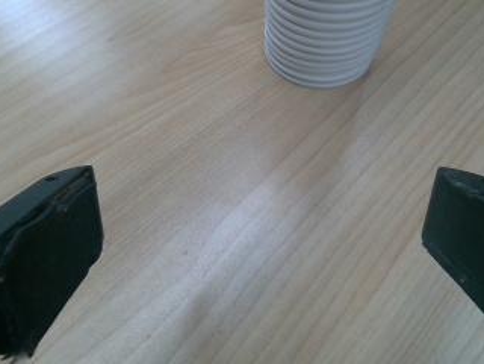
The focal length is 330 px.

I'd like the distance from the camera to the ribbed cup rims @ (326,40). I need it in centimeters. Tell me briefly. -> About 17.6 cm.
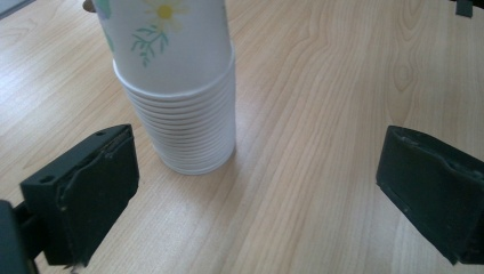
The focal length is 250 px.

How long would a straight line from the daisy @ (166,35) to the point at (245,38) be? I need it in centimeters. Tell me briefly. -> 22.7 cm or so.
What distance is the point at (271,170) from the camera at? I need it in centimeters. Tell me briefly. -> Somewhere near 21.6 cm.
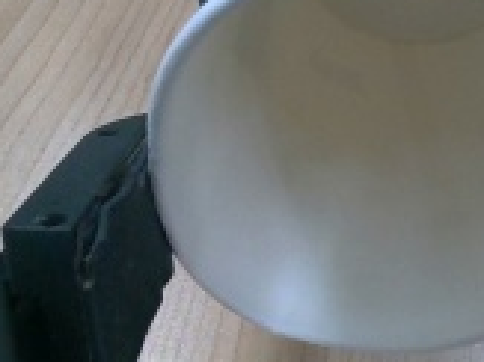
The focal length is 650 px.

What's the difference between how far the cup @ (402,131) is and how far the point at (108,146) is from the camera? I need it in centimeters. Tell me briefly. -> Estimated 2.5 cm.
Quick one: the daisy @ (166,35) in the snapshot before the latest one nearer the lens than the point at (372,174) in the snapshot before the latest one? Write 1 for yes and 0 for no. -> 1
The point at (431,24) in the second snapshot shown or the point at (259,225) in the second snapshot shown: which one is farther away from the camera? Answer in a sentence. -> The point at (431,24) in the second snapshot shown is deeper.
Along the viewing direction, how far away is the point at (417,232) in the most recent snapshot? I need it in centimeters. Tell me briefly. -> Approximately 10.1 cm.
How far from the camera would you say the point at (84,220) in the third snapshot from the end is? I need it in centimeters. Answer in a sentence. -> I'd estimate 8.2 cm.
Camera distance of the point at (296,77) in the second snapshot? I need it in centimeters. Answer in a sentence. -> I'd say 27.8 cm.
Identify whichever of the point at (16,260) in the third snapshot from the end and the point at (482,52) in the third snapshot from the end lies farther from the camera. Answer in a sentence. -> The point at (482,52) in the third snapshot from the end, it's more distant.
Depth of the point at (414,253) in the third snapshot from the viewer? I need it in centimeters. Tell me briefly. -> 9.9 cm.
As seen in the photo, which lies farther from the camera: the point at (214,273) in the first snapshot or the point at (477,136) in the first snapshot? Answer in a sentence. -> The point at (477,136) in the first snapshot, it's more distant.
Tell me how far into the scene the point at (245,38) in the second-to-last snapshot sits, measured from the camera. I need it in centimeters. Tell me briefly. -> Approximately 31.5 cm.
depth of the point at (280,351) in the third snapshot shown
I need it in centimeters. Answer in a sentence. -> That's 16.4 cm.
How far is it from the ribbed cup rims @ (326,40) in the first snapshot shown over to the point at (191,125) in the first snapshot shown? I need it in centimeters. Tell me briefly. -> Roughly 8.9 cm in a straight line.
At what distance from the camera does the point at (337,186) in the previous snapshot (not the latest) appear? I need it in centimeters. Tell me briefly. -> Depth: 20.9 cm.
